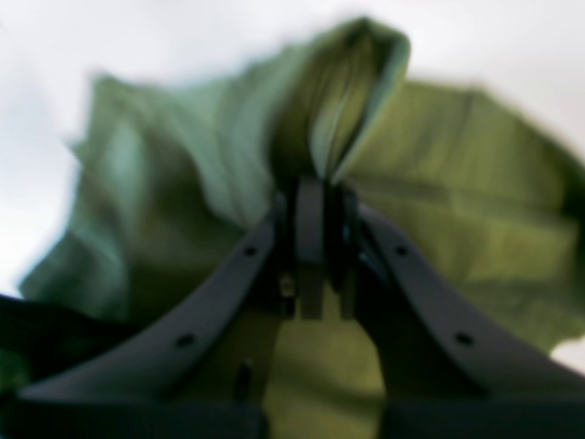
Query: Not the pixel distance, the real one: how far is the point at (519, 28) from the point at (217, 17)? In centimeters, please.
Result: ~16.9 cm
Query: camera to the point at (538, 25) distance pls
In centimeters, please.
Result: ~16.7 cm
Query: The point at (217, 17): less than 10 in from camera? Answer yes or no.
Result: yes
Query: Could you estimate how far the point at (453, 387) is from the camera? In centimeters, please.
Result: ~5.0 cm
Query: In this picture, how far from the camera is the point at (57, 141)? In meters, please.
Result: ~0.209 m
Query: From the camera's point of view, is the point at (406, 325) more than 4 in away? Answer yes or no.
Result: no
